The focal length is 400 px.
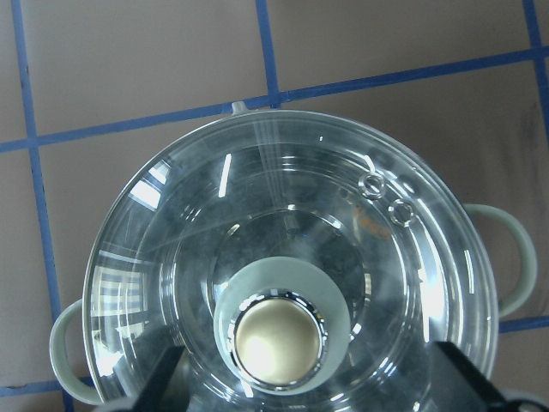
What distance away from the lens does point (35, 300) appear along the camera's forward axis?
385mm

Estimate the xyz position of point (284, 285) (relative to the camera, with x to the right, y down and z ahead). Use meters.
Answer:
(0.002, 0.037, 0.178)

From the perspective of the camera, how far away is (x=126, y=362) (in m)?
0.247

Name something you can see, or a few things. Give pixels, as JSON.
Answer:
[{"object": "lid", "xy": [171, 257]}]

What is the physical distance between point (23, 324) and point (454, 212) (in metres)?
0.401

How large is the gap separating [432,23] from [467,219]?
22.5 cm

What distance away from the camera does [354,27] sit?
36.7 cm

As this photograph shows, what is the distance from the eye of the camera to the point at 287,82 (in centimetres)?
37.1

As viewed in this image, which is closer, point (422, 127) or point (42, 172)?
point (422, 127)

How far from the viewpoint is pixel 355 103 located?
1.199 ft

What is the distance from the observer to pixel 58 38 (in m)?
0.390

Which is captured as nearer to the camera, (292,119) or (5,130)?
(292,119)

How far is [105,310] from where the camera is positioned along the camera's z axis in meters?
0.245

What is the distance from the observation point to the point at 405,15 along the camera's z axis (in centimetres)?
36.4

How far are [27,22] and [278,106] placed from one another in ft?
0.877

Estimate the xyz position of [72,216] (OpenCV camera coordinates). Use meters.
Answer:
(-0.201, 0.013, 0.384)

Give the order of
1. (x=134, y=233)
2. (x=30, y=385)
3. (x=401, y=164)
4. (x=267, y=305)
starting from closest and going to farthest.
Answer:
(x=267, y=305), (x=401, y=164), (x=134, y=233), (x=30, y=385)

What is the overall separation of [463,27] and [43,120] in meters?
0.409
